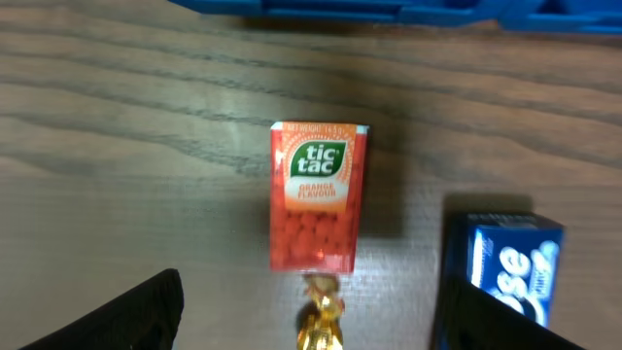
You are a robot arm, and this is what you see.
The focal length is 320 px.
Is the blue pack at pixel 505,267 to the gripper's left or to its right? Right.
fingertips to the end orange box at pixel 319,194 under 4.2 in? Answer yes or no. Yes.
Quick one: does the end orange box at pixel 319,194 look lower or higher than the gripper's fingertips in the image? Higher.
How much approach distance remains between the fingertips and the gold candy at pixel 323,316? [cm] About 3.3 cm.
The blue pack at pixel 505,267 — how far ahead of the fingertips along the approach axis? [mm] About 30 mm.
